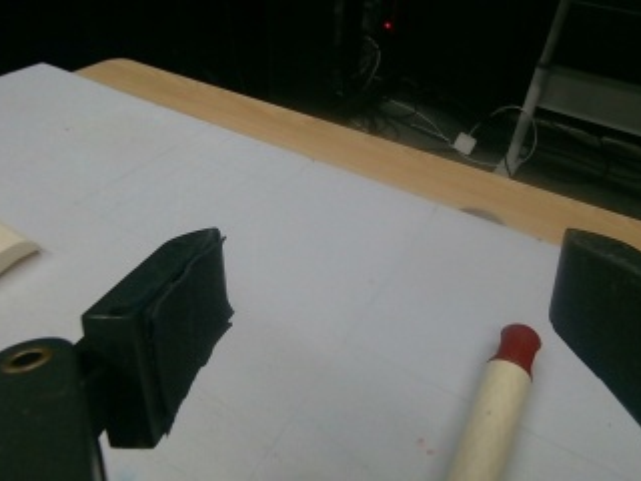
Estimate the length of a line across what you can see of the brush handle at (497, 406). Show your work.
Physical span ≈ 2.1 cm
Edge pixels: (477, 399), (520, 414)
Apparent span = √((520 − 477)² + (414 − 399)²) = 46 px
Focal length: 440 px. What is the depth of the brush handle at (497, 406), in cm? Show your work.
Distance = focal length × physical span ÷ apparent span = 440 × 2.1 ÷ 46 = 20.1 cm
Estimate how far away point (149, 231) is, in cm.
31.4
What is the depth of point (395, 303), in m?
0.274
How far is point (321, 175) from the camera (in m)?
0.375
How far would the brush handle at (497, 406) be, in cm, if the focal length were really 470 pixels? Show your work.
Distance = focal length × physical span ÷ apparent span = 470 × 2.1 ÷ 46 = 21.5 cm
